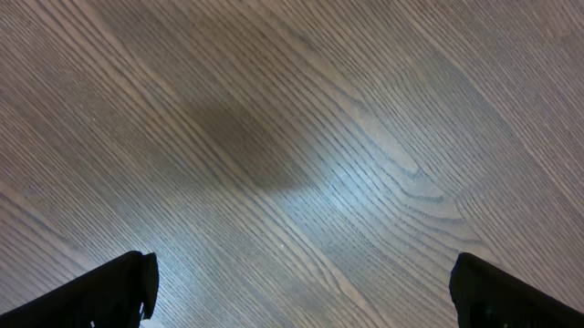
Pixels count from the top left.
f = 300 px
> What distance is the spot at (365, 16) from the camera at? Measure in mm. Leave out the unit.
264
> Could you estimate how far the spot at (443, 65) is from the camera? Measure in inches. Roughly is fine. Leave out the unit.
11
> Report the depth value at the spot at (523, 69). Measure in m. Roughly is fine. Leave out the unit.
0.28
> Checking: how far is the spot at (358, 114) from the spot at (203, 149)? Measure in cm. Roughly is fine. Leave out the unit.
15
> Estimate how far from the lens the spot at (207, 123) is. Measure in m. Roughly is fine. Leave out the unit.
0.27
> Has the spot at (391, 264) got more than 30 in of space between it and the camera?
no
